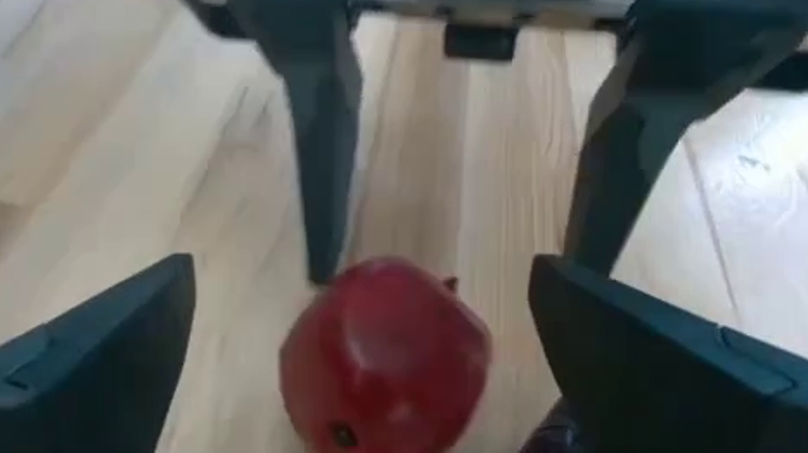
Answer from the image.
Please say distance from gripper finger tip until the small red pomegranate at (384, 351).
14 millimetres
